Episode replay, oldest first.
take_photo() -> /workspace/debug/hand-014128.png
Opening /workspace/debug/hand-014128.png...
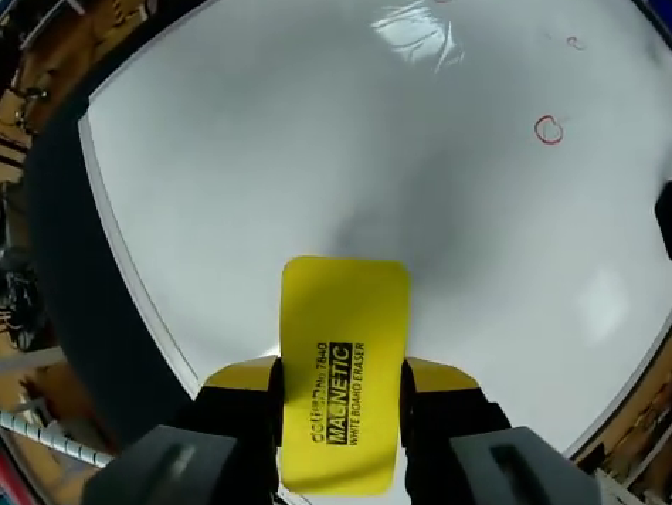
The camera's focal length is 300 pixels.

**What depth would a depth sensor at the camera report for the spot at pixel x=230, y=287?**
About 19.5 cm.

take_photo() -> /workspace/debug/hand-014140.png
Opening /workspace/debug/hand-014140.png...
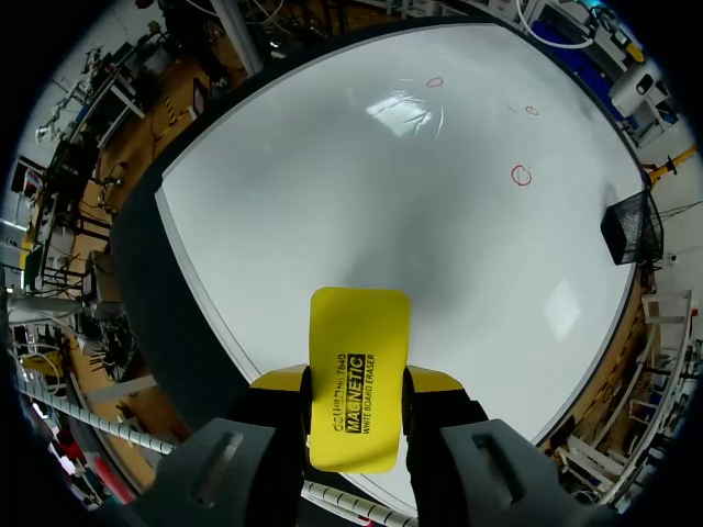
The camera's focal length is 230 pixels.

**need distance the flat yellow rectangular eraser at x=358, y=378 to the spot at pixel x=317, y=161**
About 19.3 cm.

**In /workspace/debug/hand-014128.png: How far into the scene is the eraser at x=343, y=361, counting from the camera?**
About 10.0 cm.

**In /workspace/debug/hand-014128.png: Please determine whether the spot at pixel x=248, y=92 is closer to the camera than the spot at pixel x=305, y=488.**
No.

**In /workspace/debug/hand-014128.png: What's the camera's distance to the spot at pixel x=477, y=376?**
About 18.1 cm.

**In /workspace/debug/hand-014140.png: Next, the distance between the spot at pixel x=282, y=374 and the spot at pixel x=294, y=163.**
About 19.5 cm.

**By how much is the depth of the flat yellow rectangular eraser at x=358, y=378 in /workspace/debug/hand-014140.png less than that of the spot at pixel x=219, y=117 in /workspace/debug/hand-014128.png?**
10.6 cm.

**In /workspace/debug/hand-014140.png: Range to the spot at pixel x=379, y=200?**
About 19.9 cm.

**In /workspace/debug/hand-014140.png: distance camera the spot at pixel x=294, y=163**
About 20.8 cm.

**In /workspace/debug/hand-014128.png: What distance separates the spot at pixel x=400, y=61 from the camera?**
About 19.4 cm.

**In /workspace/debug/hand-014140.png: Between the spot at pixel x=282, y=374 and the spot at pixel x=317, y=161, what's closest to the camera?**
The spot at pixel x=282, y=374.

